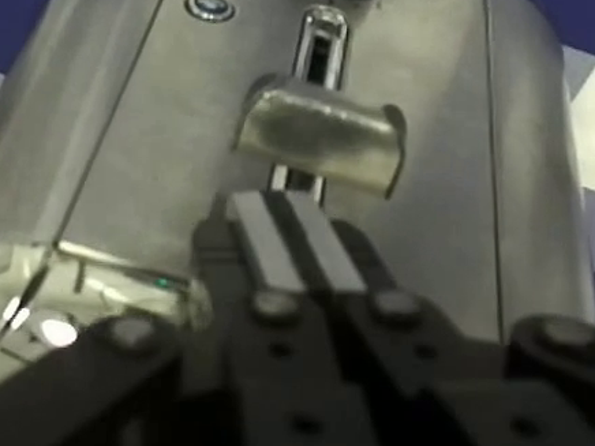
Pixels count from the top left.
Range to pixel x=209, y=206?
Its depth is about 19.8 centimeters.
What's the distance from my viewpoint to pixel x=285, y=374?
Roughly 11.3 centimeters.
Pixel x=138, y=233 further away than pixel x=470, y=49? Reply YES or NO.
NO
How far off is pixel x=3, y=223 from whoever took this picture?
19.4 centimeters or so.
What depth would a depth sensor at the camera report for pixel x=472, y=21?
Roughly 27.1 centimeters.
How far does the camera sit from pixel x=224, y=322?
Around 13.3 centimeters.
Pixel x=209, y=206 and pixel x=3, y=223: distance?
About 4.1 centimeters, straight-line.
